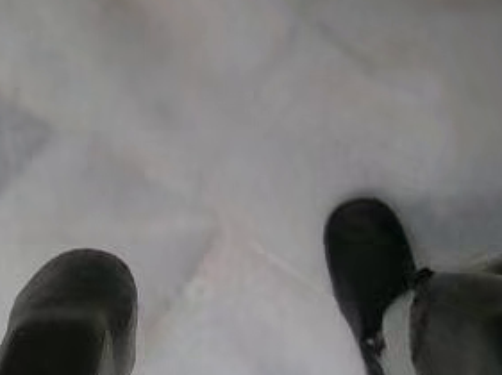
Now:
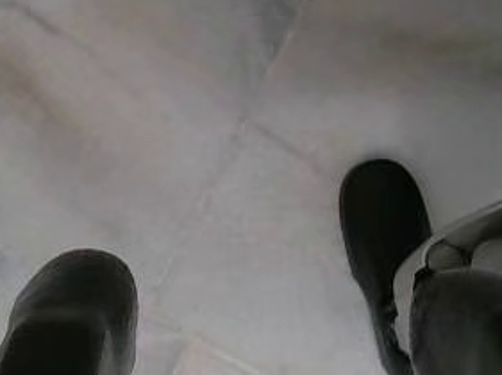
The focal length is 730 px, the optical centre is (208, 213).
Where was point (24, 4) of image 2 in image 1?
out of view
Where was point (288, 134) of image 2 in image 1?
[347, 35]
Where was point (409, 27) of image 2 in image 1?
out of view
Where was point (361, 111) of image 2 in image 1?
[422, 19]
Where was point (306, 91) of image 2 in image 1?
out of view
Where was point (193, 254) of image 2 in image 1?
[239, 143]
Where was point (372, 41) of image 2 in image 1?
out of view
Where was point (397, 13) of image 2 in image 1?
out of view
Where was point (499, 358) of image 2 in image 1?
on the gripper
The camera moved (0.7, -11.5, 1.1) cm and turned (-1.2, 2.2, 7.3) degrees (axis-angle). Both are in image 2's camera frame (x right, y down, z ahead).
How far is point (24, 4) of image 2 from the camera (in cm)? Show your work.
Match in image 1: out of view, so can't triangulate
Depth by eye ≈ 64.2 cm
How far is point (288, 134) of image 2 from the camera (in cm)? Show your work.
Match in image 1: (347, 35)
Lens distortion: small
Without the rotation = (347, 35) rotated by (1.2, -2.2, -7.3) degrees = (294, 5)
Disparity in y = 5 - 134 = -129 px
Pixels from centre = 5 - 213 = -208 px
Depth = (focal length × move down - pixels from centre × move ahead) / disparity = (730 × (-11.5) - (-208) × 1.1) / (-129) = (-8395 - (-228.8)) / (-129) = -8166.2 / (-129) = 63.3 cm
